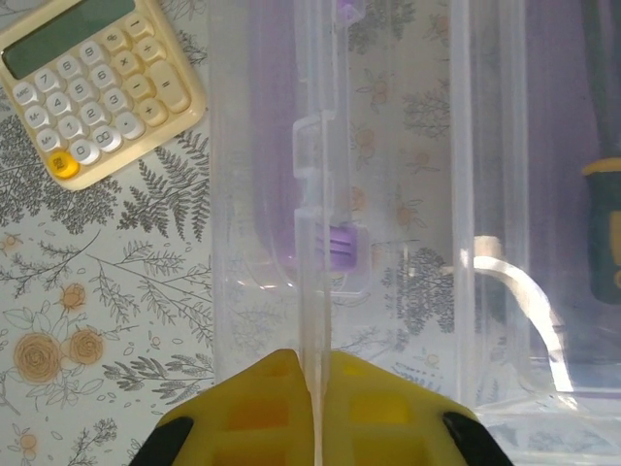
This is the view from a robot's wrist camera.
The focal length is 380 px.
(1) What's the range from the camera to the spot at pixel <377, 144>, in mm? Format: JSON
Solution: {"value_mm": 263}
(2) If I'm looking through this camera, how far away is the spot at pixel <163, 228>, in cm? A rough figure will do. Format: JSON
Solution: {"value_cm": 28}
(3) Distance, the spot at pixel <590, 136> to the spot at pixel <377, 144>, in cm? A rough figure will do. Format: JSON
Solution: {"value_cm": 14}
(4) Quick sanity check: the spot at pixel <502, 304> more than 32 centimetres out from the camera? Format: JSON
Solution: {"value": false}
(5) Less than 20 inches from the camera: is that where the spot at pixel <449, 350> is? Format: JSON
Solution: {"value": true}
